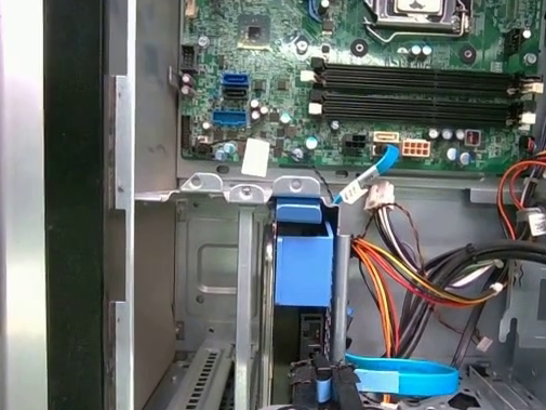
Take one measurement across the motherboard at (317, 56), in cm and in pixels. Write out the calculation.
Physical size ≈ 24.8 cm
Opposite edges: (180, 52), (536, 64)
Size in pixels = √((536 - 180)² + (64 - 52)²) = 356 px
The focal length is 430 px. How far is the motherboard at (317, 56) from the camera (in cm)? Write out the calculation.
Distance = focal length · physical size / size in pixels = 430 · 24.8 / 356 = 30.0 cm
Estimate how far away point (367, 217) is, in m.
0.31
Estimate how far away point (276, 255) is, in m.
0.16
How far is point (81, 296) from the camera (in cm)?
14.3
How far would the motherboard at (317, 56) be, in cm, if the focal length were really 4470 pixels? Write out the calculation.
Distance = focal length · physical size / size in pixels = 4470 · 24.8 / 356 = 311.4 cm
